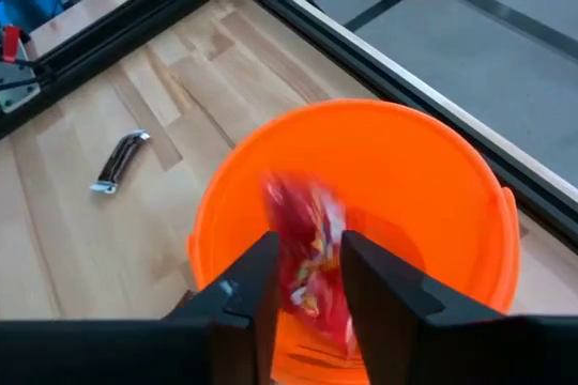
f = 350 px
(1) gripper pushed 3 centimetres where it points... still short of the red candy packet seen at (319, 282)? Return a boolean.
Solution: True
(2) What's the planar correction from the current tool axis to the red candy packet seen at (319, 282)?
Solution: Right by 0.5 centimetres; down by 4.3 centimetres
